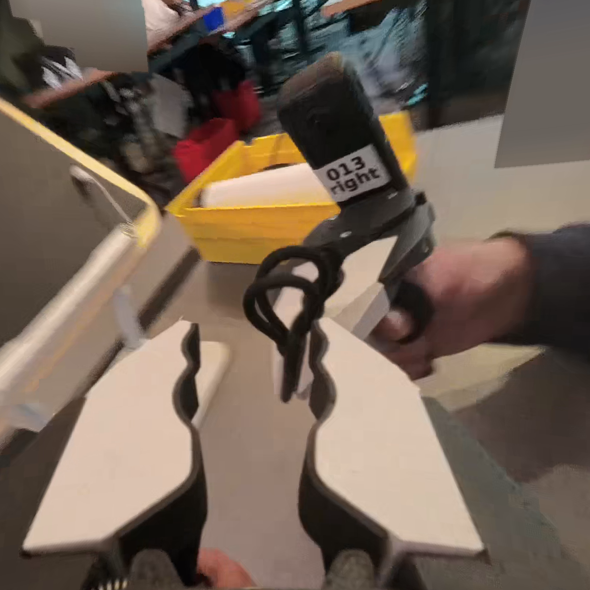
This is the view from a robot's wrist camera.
**Question:** Which has the larger depth value, pixel (230, 200) or pixel (196, 46)?
**Answer:** pixel (196, 46)

**Question:** Pixel (463, 17) nearer to the lens than pixel (426, 253)? (Y/N)
**Answer:** N

**Question:** From where this photo was taken, how far away is pixel (456, 229)? (in mm) Just the number.
**Answer:** 517

**Question:** What is the depth value of pixel (245, 183)? (in mm) Just the number.
**Answer:** 551

**Question:** how far away is pixel (46, 504) from the camera in this shot
(in mm) Just the number.
**Answer:** 58

**Question:** Now find how far pixel (230, 200) is from pixel (245, 183). (in mm) Just the number.
**Answer:** 30

**Question:** Please estimate how far pixel (463, 17) lies from pixel (196, 46). (in mm) Just the number.
**Answer:** 1779

